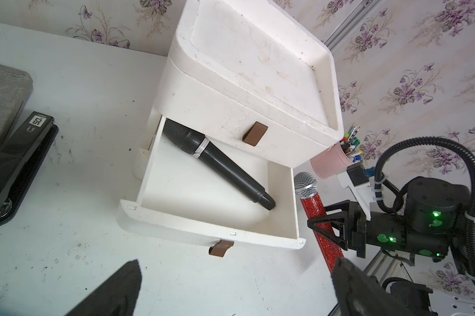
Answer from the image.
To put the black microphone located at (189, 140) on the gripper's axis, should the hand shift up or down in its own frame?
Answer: down
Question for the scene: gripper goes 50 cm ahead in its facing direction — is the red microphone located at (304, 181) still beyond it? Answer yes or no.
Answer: no
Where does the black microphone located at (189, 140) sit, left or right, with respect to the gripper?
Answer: left
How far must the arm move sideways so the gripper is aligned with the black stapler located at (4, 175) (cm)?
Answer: left: 27.5 cm
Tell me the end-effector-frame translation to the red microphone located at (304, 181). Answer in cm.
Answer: right: 14.0 cm, down: 14.7 cm and forward: 29.5 cm
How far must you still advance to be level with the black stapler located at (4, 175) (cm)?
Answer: approximately 13.7 cm
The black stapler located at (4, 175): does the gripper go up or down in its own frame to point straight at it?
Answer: down
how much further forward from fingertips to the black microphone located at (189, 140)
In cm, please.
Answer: approximately 21.3 cm
